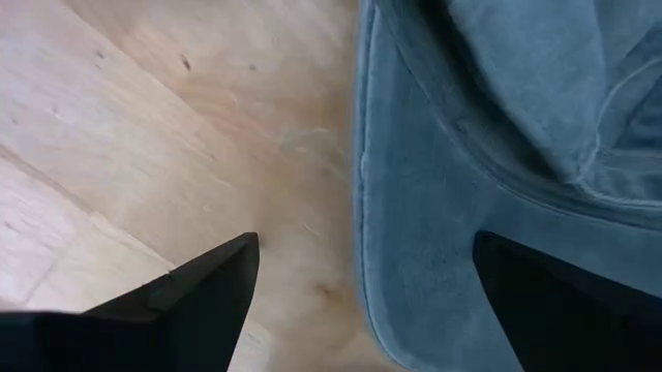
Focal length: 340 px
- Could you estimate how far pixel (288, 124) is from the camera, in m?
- 0.106 m
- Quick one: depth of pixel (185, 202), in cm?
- 11.1 cm
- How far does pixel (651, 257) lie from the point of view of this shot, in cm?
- 12.4 cm
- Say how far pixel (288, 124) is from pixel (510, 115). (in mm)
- 69 mm
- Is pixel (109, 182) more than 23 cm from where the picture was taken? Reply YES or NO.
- NO
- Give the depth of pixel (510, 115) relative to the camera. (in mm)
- 102 mm
